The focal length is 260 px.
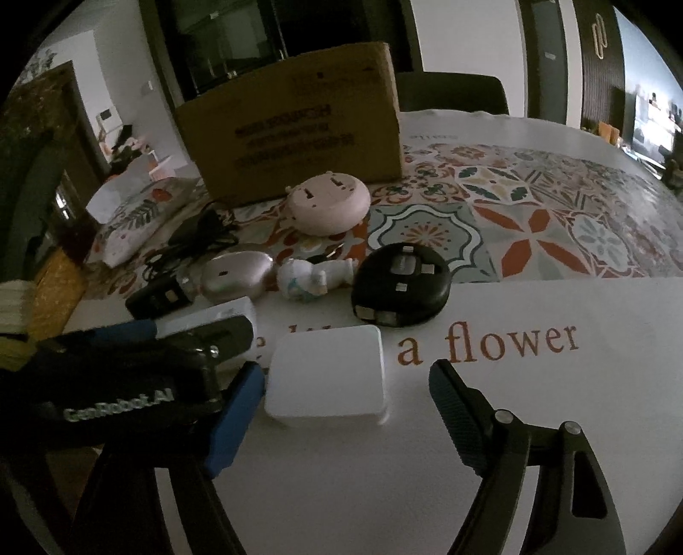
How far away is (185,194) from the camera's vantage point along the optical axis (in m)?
0.36

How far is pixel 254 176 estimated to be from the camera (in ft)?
0.84

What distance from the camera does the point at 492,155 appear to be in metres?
0.28

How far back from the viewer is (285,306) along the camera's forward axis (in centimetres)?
17.1

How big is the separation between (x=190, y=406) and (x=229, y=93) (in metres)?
0.26

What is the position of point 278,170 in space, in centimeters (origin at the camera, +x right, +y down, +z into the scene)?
(-7.0, -13.0, 25.0)

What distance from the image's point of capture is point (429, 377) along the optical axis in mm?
111

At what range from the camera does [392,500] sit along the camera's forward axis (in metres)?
0.09

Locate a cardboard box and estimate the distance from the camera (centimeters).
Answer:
[294,124], 21.0 centimeters

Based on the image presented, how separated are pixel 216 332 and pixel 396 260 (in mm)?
99

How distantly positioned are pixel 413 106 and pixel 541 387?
82.9cm

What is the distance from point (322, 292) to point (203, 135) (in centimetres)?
22.7

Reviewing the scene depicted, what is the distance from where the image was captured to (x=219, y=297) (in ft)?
0.55

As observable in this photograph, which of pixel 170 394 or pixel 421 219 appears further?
pixel 421 219

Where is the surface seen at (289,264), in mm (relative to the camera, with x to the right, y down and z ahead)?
(-34, -18, 158)

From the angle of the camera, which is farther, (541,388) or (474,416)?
(541,388)

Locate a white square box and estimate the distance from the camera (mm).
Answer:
(326,378), 109 mm

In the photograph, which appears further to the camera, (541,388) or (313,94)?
(313,94)

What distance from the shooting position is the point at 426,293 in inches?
5.05
